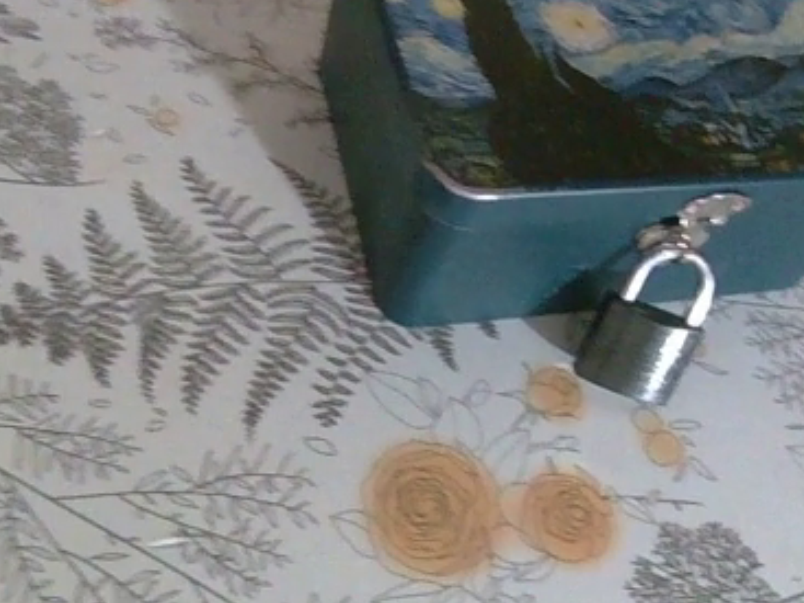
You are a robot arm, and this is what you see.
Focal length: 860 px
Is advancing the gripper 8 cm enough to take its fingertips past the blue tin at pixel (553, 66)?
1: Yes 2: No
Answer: 2
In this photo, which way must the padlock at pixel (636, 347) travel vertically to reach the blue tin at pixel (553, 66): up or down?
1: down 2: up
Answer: 2
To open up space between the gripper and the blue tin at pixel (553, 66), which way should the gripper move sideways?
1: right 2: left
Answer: 2
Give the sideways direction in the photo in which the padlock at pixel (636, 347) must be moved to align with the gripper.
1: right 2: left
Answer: 2
